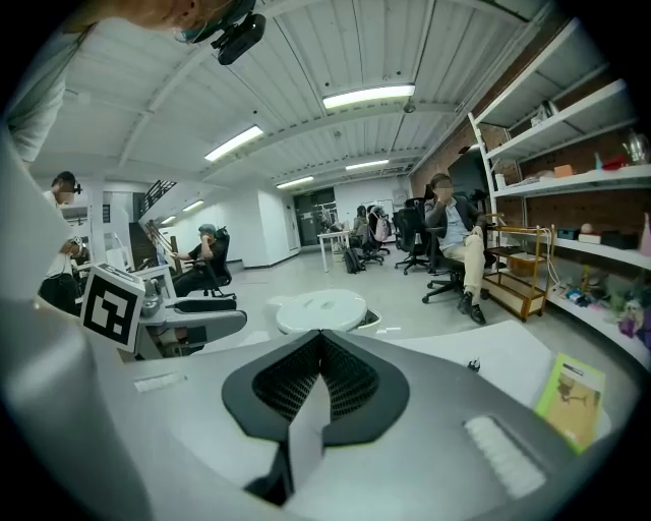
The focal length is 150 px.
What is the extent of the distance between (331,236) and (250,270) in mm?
2861

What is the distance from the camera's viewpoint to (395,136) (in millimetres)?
2865

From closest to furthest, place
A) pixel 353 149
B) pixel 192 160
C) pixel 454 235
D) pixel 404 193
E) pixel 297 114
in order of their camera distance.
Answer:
pixel 454 235 → pixel 297 114 → pixel 192 160 → pixel 353 149 → pixel 404 193

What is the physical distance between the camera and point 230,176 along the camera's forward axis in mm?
3692

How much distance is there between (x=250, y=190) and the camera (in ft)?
13.382

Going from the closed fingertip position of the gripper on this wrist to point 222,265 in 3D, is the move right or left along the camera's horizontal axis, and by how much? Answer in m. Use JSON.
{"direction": "left", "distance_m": 1.287}

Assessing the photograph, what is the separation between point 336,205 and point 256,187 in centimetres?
249.4

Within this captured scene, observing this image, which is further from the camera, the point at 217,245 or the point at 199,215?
the point at 199,215

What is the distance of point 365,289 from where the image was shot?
1.923 m

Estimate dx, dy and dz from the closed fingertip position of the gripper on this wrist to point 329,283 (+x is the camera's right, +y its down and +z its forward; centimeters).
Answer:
(9.9, 35.0, 226.6)

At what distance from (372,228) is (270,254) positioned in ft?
9.892

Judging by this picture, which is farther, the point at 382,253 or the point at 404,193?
the point at 404,193

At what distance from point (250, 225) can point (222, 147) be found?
2.594m

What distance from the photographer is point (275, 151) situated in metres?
3.028

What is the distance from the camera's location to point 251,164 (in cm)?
338.1

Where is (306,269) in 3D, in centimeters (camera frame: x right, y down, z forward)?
(-37.8, 26.9, 351.6)

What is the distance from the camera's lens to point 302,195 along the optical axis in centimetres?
506.8

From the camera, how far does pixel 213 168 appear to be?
112.91 inches

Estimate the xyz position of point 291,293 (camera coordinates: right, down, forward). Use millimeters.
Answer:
(-458, 522, 2171)

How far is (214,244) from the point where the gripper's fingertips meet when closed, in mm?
2080

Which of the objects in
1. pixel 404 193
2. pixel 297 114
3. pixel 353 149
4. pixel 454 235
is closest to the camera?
pixel 454 235

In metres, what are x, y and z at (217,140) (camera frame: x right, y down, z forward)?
(-1.949, -2.147, 2.100)

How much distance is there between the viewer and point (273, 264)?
450.1 centimetres

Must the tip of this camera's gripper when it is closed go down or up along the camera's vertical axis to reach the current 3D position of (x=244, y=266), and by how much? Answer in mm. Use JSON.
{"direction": "down", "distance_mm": 219}

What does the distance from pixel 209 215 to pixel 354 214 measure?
193.55 inches

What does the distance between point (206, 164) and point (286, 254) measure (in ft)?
11.430
